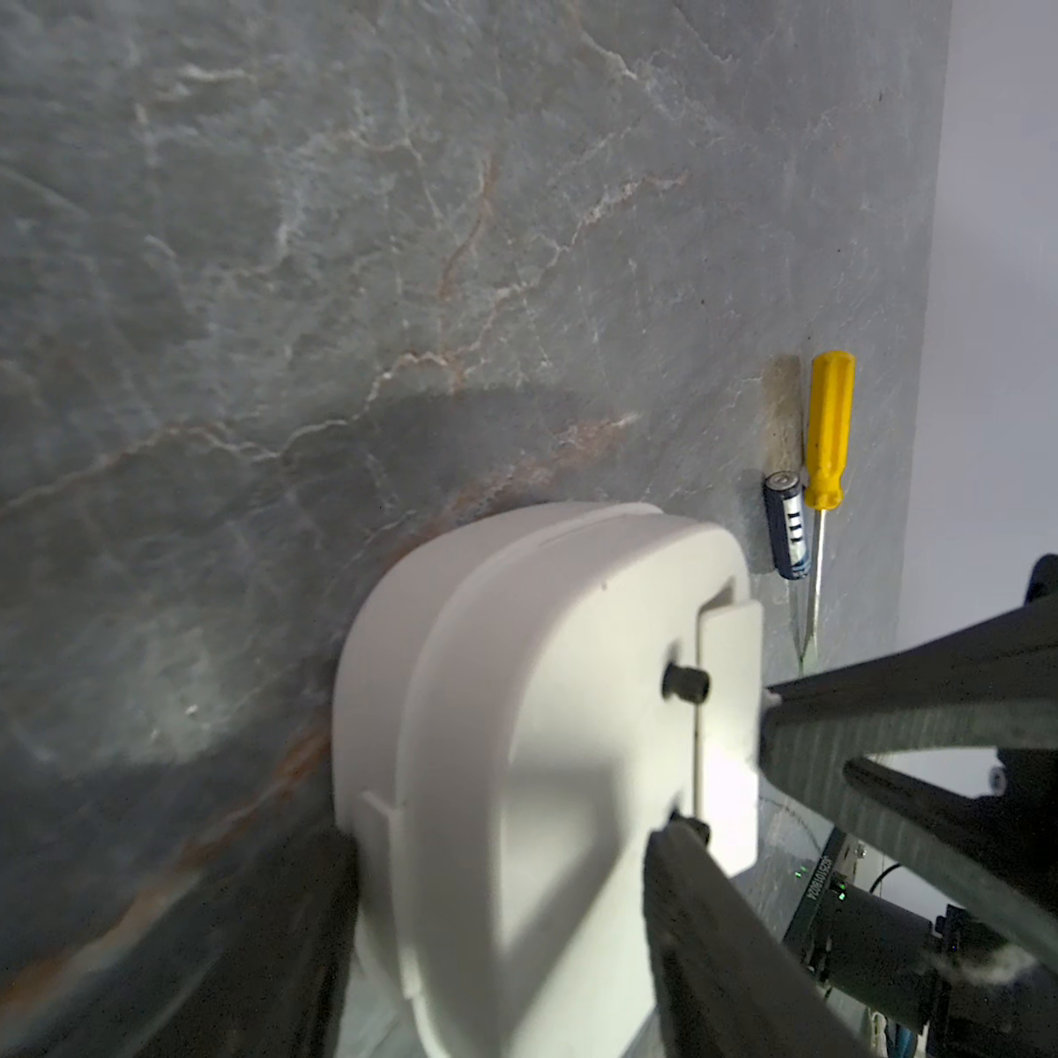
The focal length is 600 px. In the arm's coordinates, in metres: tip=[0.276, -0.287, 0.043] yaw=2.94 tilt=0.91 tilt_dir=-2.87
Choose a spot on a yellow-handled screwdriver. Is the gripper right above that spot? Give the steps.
Yellow-handled screwdriver: at (834, 365)
Spot straight below the gripper: (492, 858)
Gap right in the image ≈ 0.228 m
Gap up in the image ≈ 0.096 m
Image right, in the arm's axes = (cos(yaw), sin(yaw)) = (cos(2.94), sin(2.94)) = (-0.980, 0.200)
Image up, in the arm's axes = (-sin(yaw), cos(yaw)) = (-0.200, -0.980)
Move = gap right × image right + gap up × image up = 0.228 × (-0.980, 0.200) + 0.096 × (-0.200, -0.980) = (-0.243, -0.048) m
Goal = tip + move = (0.276, -0.287) + (-0.243, -0.048) = (0.033, -0.335) m
Distance to move = √((-0.243)² + (-0.048)²) = 0.248 m
Lined up (within 0.02 m)? 0.248 ≥ 0.02, so no
